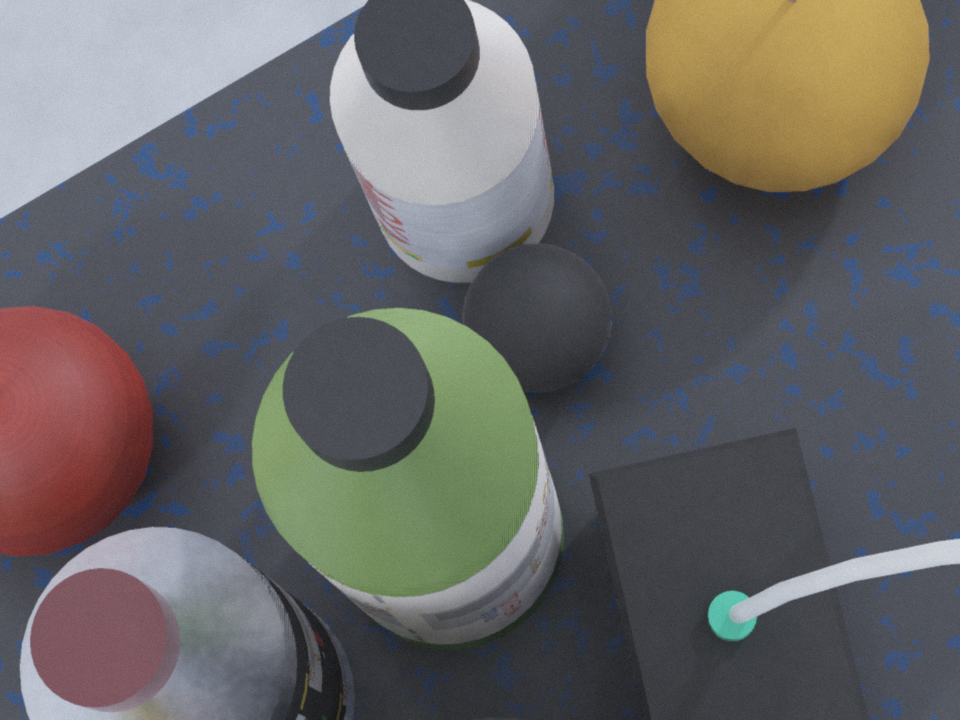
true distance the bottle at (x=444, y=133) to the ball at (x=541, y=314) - 7.2 cm
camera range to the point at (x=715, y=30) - 57.3 cm
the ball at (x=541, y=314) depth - 58.6 cm
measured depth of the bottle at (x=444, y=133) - 53.6 cm
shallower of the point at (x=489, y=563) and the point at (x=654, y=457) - the point at (x=489, y=563)
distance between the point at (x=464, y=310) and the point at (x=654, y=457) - 7.1 cm
